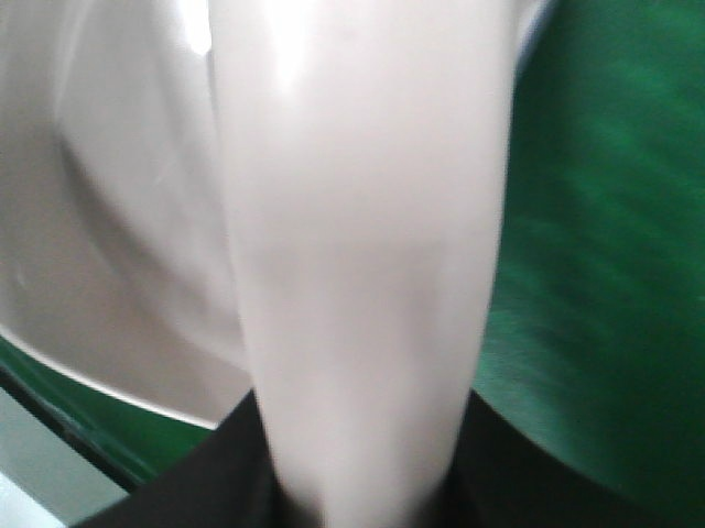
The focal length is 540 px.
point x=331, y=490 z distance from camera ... 7.9 cm
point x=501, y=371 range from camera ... 22.5 cm
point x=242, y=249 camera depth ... 7.8 cm
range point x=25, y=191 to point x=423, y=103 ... 18.6 cm
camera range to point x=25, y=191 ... 20.5 cm
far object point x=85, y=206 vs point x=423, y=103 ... Point x=85, y=206
